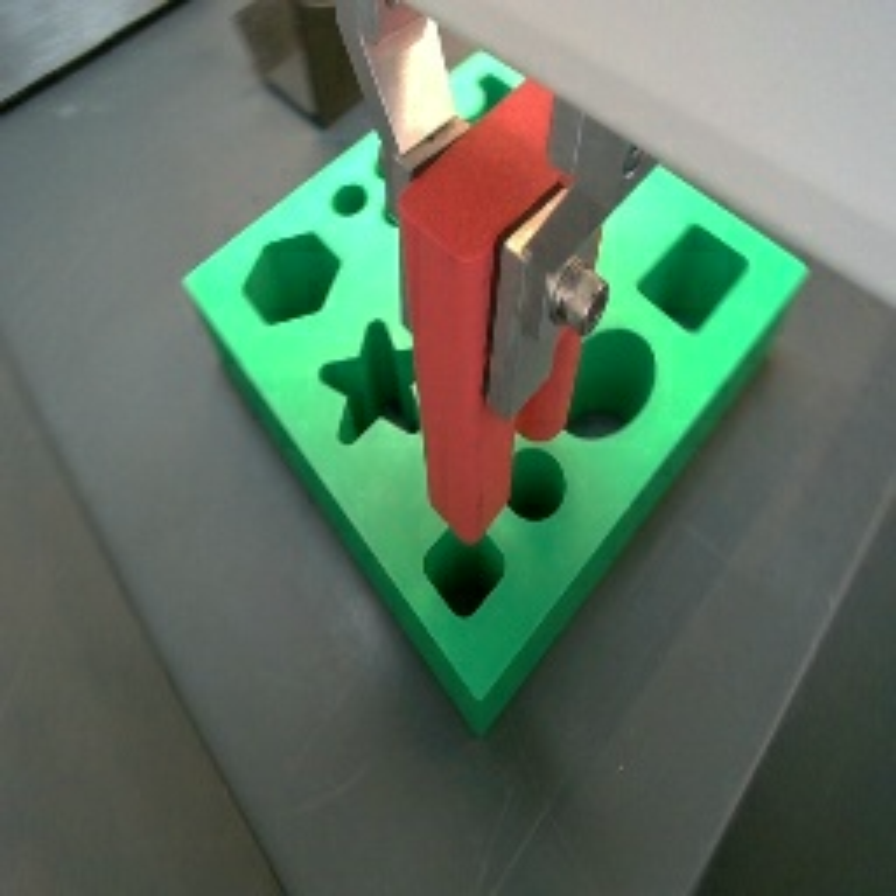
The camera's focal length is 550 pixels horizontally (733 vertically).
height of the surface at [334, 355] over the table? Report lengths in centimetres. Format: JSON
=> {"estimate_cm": 5.0}
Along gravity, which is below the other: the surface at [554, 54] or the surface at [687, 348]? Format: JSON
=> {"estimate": "surface at [687, 348]"}
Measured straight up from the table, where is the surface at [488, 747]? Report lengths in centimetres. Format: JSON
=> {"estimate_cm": 0.0}
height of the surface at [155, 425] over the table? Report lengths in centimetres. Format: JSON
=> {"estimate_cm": 0.0}
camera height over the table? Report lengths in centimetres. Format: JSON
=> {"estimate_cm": 25.0}
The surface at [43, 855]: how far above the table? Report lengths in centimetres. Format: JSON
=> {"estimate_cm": 5.7}
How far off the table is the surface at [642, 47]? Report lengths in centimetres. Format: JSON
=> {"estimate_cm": 21.3}
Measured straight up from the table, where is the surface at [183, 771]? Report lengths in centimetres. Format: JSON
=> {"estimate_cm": 1.8}
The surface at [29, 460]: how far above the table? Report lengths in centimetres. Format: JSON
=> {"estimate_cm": 1.9}
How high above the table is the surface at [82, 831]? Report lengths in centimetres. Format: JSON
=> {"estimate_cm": 4.8}
